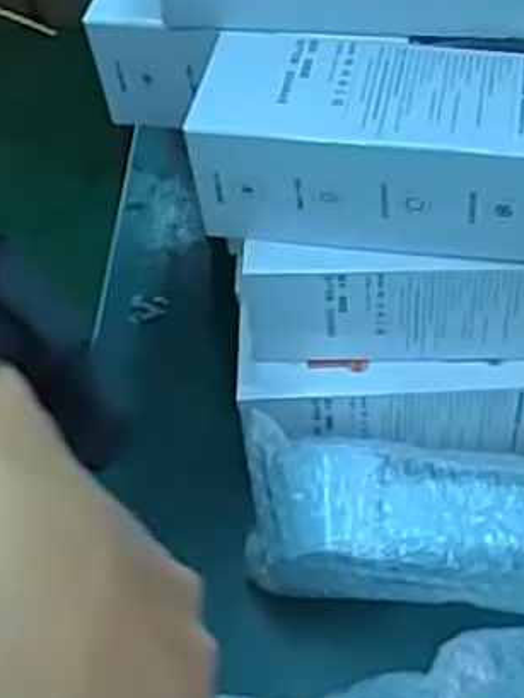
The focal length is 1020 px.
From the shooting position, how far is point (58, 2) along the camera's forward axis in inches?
76.93

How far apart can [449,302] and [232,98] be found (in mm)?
144

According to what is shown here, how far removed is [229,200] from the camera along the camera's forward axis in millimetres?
478

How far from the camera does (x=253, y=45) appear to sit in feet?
1.577

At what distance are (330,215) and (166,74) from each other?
12.3 cm

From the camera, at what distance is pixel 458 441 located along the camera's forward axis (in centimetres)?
54.7

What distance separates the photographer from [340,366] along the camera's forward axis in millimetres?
535

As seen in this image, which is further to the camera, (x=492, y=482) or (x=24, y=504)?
(x=492, y=482)

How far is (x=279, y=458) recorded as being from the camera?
0.503m

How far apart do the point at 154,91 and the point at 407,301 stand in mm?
172

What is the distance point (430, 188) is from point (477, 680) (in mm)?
221

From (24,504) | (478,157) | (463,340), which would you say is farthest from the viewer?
(463,340)

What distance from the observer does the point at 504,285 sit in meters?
0.482

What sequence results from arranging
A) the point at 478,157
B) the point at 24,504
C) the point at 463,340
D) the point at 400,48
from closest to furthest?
the point at 24,504 → the point at 478,157 → the point at 400,48 → the point at 463,340

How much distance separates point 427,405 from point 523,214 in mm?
130

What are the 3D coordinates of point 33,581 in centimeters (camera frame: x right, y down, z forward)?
(-4.9, 4.9, 23.1)

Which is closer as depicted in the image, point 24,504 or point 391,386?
point 24,504

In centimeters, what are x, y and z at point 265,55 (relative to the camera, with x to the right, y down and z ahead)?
(0.1, -13.9, 47.6)

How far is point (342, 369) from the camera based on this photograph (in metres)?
0.535

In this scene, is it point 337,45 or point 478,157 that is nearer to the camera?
point 478,157

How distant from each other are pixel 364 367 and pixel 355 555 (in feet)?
0.319

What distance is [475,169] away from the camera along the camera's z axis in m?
0.424

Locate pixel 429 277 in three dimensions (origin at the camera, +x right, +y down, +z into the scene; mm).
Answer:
(80, -34, 483)
